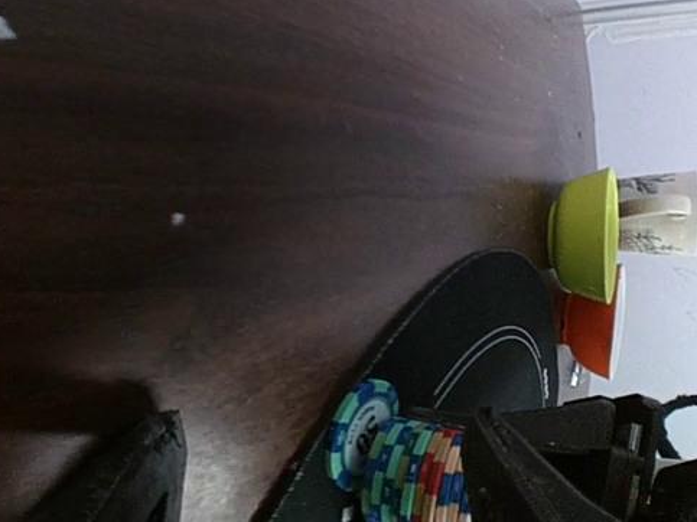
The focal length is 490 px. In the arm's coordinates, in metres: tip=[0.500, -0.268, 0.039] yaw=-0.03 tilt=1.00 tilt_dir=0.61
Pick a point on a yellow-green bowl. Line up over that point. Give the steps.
Yellow-green bowl: pixel (583, 215)
Where the gripper would land: (234, 407)
Gap right in the image ≈ 0.299 m
Gap up in the image ≈ 0.055 m
Image right, in the arm's axes = (cos(yaw), sin(yaw)) = (cos(-0.03), sin(-0.03)) = (1.000, -0.030)
Image up, in the arm's axes = (-sin(yaw), cos(yaw)) = (0.030, 1.000)
Move = gap right · image right + gap up · image up = 0.299 · (1.000, -0.030) + 0.055 · (0.030, 1.000) = (0.301, 0.046) m
Goal = tip + move = (0.500, -0.268) + (0.301, 0.046) = (0.801, -0.222) m
Distance to move = √(0.301² + 0.046²) = 0.304 m
Lined up already (within 0.02 m)? 0.304 ≥ 0.02, so no
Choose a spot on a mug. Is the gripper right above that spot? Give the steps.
Mug: pixel (660, 204)
Where the gripper would land: (234, 407)
Gap right in the image ≈ 0.413 m
Gap up in the image ≈ 0.065 m
Image right, in the arm's axes = (cos(yaw), sin(yaw)) = (cos(-0.03), sin(-0.03)) = (1.000, -0.030)
Image up, in the arm's axes = (-sin(yaw), cos(yaw)) = (0.030, 1.000)
Move = gap right · image right + gap up · image up = 0.413 · (1.000, -0.030) + 0.065 · (0.030, 1.000) = (0.415, 0.053) m
Goal = tip + move = (0.500, -0.268) + (0.415, 0.053) = (0.915, -0.215) m
Distance to move = √(0.415² + 0.053²) = 0.418 m
Lined up (within 0.02 m)? 0.418 ≥ 0.02, so no
